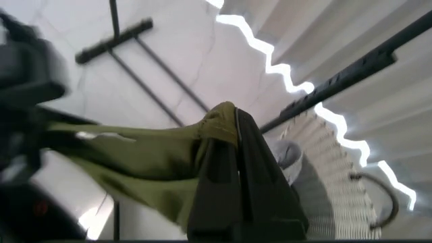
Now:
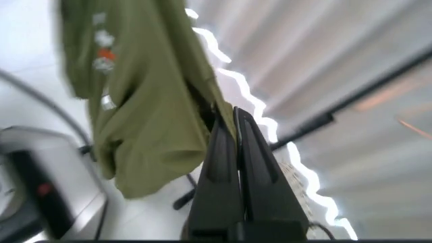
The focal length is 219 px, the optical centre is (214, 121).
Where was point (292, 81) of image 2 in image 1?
[308, 13]
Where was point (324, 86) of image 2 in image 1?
[350, 12]
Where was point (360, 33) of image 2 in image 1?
out of view
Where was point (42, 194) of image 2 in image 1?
[41, 213]
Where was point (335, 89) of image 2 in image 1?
[366, 12]
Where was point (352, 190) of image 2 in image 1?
[389, 130]
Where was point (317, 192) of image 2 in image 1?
[345, 137]
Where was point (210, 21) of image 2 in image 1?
out of view
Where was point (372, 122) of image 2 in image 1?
[419, 46]
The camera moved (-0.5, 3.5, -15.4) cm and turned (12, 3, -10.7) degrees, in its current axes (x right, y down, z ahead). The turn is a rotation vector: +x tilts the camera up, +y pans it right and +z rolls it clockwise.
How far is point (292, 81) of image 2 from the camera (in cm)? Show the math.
In image 1: (308, 13)
Lens distortion: small
Corrected for the turn = (308, 13) rotated by (-12, -3, 10.7) degrees = (302, 83)
Parallax in x = 302 - 292 = 10 px
Pixels from centre = 302 - 214 = 88 px
Depth = (focal length * move right - pixels from centre * move ahead) / parallax = (219 * (-0.5) - 88 * (-15.4)) / 10 = (-109.5 - (-1355.2)) / 10 = 1245.7 / 10 = 124.6 cm
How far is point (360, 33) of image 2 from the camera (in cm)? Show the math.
In image 1: out of view, so can't triangulate
Depth by eye ≈ 94.2 cm
